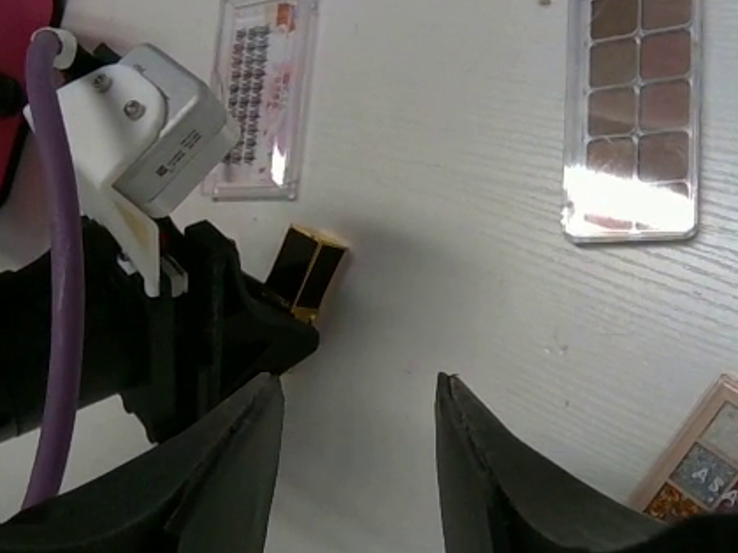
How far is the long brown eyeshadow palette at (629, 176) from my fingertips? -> Something like 0.186 metres.
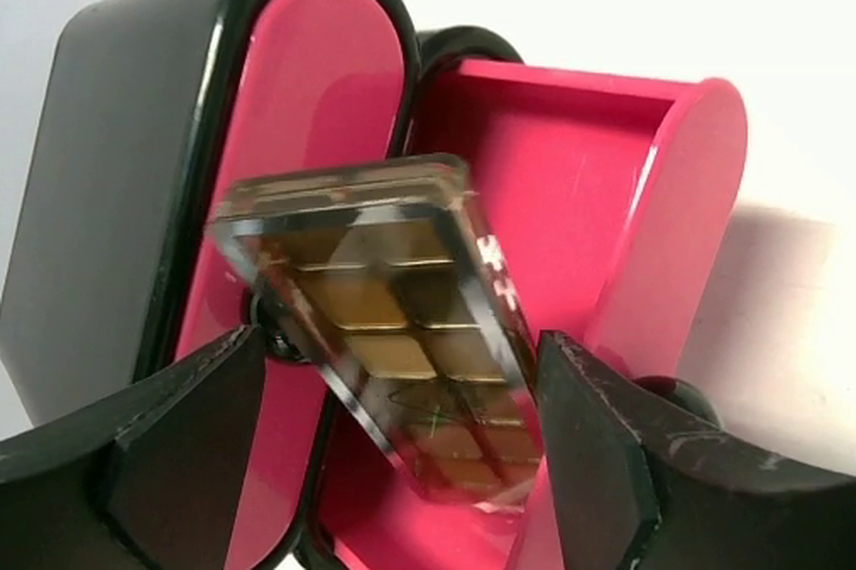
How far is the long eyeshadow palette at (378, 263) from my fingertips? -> Something like 0.024 metres.
